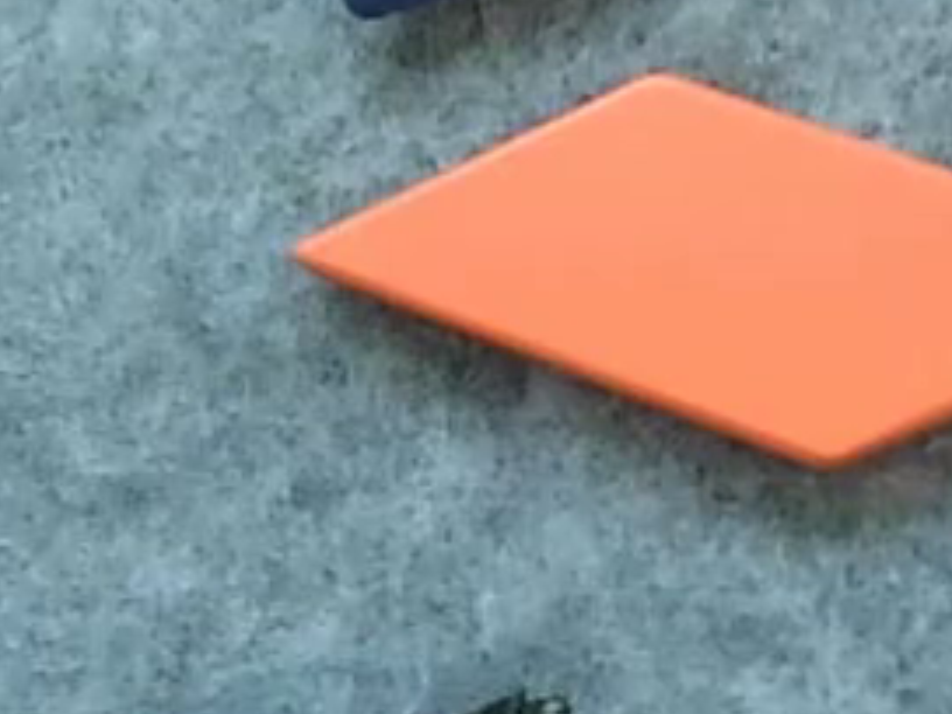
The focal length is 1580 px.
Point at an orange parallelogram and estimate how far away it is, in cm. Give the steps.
Position in the image: (761, 271)
Endpoints: (710, 426), (814, 124)
Apparent size = √((814 - 710)² + (426 - 124)²) = 319 px
Actual size ≈ 2.5 cm
Depth = focal length · actual size / apparent size = 1580 · 2.5 / 319 = 12.4 cm
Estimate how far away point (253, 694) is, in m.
0.14
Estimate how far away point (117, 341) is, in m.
0.14
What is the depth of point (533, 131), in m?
0.13
